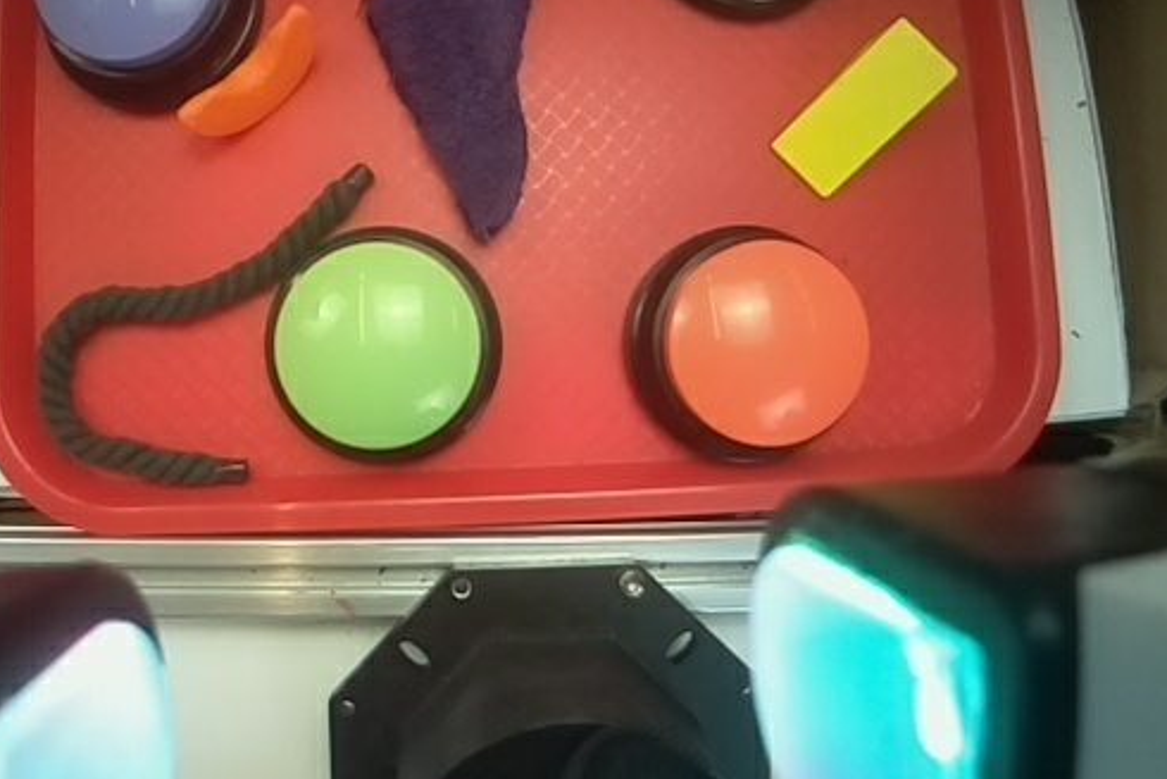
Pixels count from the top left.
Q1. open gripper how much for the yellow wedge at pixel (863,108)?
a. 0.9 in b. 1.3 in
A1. b.

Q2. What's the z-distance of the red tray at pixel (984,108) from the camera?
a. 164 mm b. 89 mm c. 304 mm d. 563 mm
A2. c.

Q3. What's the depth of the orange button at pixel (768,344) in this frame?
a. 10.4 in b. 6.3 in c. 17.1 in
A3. a.

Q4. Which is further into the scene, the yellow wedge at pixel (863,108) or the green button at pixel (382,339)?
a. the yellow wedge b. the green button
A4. a.

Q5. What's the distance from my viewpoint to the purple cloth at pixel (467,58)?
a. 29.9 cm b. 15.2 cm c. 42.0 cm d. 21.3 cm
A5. a.

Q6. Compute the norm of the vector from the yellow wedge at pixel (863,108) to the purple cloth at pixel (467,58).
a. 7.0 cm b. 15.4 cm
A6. b.

